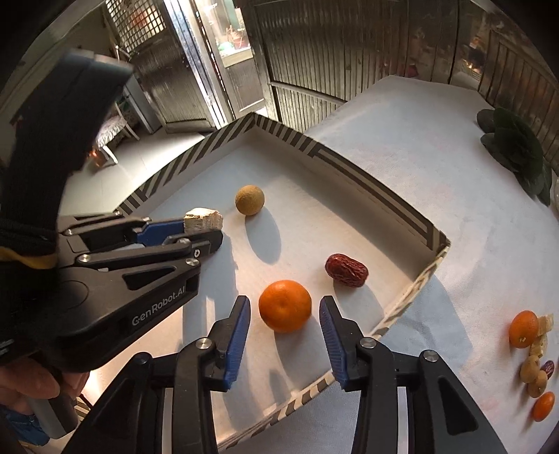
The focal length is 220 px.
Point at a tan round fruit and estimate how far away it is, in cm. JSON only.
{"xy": [249, 199], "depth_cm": 16.2}
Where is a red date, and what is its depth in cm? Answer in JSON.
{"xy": [340, 267], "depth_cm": 12.9}
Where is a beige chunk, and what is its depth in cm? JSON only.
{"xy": [198, 219], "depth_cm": 15.2}
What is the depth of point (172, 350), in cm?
13.7
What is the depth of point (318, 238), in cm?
15.9
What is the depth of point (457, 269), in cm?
12.8
